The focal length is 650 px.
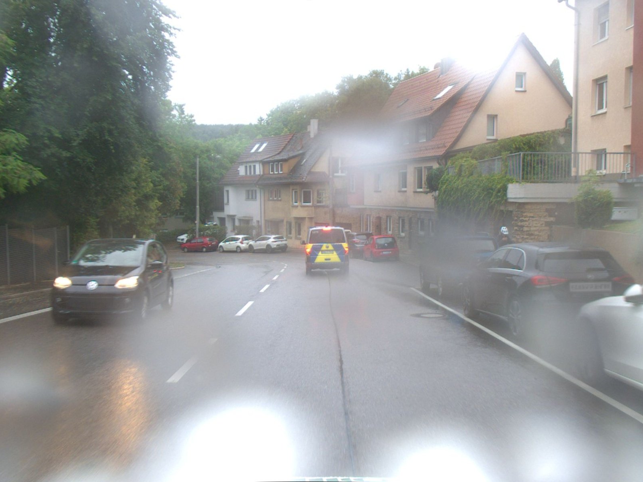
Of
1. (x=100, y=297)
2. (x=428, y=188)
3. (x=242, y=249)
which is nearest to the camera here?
(x=100, y=297)

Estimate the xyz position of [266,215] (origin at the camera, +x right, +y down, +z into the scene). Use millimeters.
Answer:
(-5512, -2493, 64857)

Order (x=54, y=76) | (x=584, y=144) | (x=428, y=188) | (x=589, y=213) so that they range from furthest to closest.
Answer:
(x=428, y=188), (x=584, y=144), (x=54, y=76), (x=589, y=213)

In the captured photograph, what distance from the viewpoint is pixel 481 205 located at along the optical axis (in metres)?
25.1

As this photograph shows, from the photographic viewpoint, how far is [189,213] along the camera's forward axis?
75.6 m

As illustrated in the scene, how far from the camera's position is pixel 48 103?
1791 cm

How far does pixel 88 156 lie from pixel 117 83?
215cm

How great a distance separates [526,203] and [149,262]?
13.3 meters

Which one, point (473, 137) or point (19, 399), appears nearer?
point (19, 399)

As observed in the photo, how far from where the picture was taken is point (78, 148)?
18130 mm

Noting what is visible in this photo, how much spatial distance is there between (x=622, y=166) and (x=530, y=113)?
13703 millimetres

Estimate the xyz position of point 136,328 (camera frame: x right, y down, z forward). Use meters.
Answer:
(-3.16, 1.42, 10.98)

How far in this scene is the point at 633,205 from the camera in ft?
70.0

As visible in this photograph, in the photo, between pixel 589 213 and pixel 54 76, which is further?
pixel 54 76

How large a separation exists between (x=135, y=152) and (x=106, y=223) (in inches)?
278

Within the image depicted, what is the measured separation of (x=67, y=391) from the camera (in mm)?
6441

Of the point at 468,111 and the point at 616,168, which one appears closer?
the point at 616,168

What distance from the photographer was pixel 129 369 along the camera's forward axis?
301 inches

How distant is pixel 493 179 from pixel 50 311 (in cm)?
1589

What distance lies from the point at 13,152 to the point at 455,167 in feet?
65.4

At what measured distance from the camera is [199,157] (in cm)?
7589

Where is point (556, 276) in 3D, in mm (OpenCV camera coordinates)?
(3221, 460, 8977)

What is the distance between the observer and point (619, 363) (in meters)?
6.45
